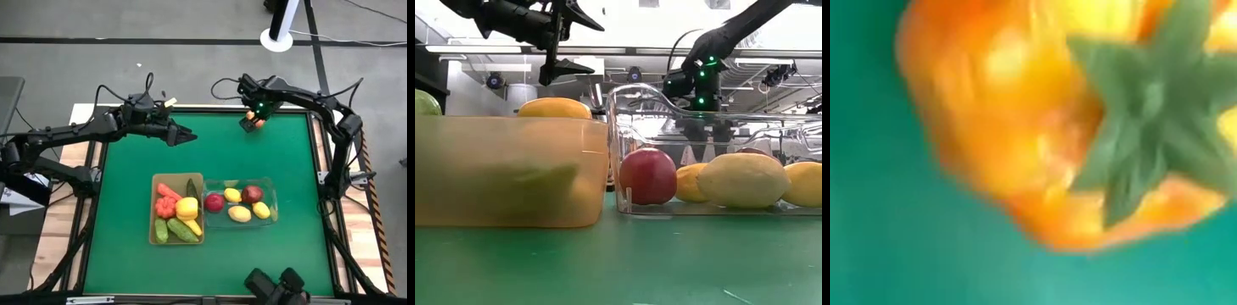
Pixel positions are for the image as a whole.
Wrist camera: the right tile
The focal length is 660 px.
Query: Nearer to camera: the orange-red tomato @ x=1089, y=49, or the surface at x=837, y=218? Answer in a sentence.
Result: In this photo, of the orange-red tomato @ x=1089, y=49 and the surface at x=837, y=218, the one closer to the camera is the orange-red tomato @ x=1089, y=49.
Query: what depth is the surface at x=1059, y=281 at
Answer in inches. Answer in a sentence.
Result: Measured from the camera, the surface at x=1059, y=281 is 7.8 inches away.
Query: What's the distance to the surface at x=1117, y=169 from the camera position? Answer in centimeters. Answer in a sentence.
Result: The z-distance from the camera to the surface at x=1117, y=169 is 12.8 centimeters.
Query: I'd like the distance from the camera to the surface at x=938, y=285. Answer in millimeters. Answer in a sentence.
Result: The distance between the lens and the surface at x=938, y=285 is 190 millimeters.
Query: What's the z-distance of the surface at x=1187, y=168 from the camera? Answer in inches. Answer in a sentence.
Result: Looking through the camera, the surface at x=1187, y=168 is about 5.1 inches away.
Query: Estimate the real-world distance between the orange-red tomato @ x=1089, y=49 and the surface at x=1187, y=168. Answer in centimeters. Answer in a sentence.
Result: The segment joining the orange-red tomato @ x=1089, y=49 and the surface at x=1187, y=168 has a length of 3.1 centimeters.
